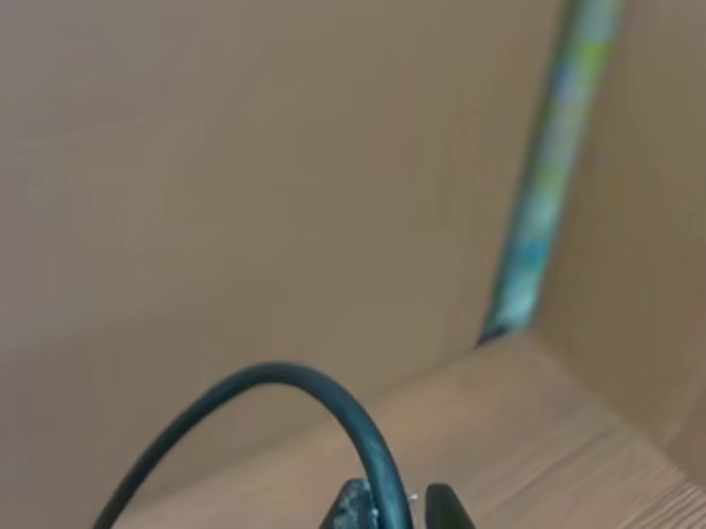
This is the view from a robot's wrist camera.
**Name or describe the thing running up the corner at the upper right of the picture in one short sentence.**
It is a narrow, blurry blue-green strip with patches of yellow-green, seen between two brown panels.

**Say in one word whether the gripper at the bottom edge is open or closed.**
Open

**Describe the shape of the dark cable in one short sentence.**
It bends over in a smooth arch.

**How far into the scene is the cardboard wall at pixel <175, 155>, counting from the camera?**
around 44.4 cm

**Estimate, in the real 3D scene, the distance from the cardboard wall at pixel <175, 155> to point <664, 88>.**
around 39.4 cm

